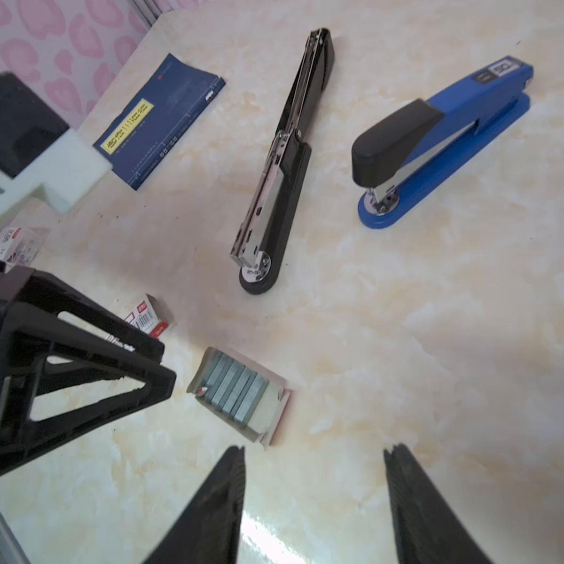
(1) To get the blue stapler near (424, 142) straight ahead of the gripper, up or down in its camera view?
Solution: Up
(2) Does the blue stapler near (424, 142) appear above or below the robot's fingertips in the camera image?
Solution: Above
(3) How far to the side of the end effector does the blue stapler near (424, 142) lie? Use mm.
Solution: Right by 79 millimeters
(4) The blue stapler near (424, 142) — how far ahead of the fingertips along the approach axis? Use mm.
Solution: Roughly 171 millimeters
